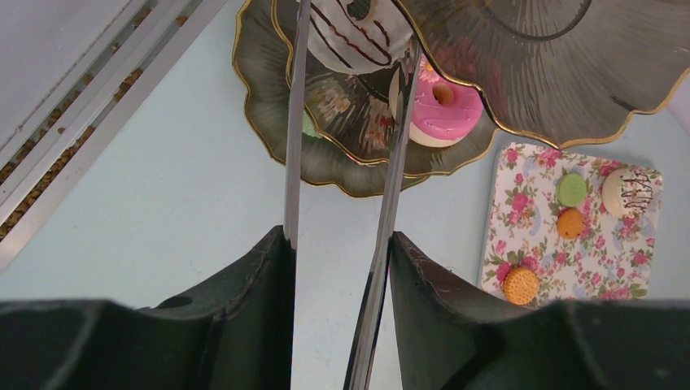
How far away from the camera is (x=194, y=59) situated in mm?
331

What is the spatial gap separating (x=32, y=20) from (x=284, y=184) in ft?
0.765

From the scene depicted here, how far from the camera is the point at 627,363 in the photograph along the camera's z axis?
0.031 meters

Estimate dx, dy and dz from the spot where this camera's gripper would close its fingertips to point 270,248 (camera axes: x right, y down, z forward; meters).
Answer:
(-0.024, 0.000, -0.030)

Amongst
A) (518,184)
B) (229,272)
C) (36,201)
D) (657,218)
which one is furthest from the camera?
(657,218)

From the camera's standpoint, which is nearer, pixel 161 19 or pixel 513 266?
pixel 161 19

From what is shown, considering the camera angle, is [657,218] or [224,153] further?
[657,218]

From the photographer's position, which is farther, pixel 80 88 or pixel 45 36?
pixel 80 88

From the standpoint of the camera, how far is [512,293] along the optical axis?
44.1 centimetres

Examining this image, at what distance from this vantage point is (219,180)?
34.4cm

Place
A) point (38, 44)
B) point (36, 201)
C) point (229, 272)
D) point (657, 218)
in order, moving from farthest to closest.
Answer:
point (657, 218) > point (36, 201) > point (38, 44) > point (229, 272)

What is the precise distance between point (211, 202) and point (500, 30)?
29.3 centimetres

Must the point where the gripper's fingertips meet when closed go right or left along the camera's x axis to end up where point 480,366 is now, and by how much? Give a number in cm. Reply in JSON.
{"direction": "right", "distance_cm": 2.4}

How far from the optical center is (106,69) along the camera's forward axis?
1.042 feet

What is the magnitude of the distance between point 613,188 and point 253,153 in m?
0.471

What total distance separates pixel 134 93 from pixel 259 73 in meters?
0.119

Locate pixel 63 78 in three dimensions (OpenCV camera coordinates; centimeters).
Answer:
(-25.7, -10.6, 31.3)

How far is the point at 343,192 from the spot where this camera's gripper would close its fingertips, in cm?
19.5

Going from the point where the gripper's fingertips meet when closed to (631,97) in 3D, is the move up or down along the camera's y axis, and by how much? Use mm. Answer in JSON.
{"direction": "up", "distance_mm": 60}

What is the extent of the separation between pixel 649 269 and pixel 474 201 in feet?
1.126

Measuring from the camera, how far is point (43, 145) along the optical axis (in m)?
0.313

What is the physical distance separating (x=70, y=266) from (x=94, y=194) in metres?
0.068

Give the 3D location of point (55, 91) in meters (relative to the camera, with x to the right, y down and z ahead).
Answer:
(-0.264, -0.095, 0.313)

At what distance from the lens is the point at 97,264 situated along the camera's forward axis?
31.8 centimetres

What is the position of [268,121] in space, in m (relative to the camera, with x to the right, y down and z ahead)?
(-0.072, -0.069, 0.322)

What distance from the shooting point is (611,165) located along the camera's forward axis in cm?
48.0

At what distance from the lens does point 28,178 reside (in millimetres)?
310
